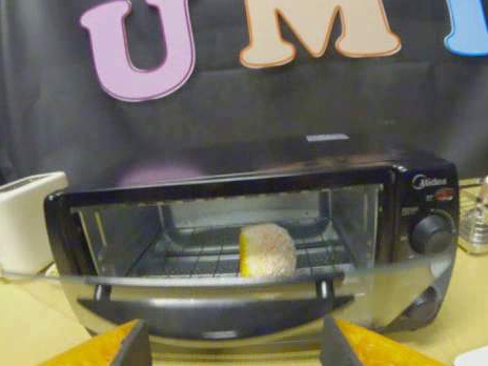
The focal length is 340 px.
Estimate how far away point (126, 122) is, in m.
0.769
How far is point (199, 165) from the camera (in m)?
0.304
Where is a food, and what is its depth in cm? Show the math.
Position in the image: (267, 251)
Edge pixels: (239, 250), (295, 250)
Apparent size = 295 - 239 = 56 px
Actual size ≈ 4.7 cm
Depth = focal length × actual size / apparent size = 340 × 4.7 / 56 = 28.5 cm
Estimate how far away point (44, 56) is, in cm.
73.8
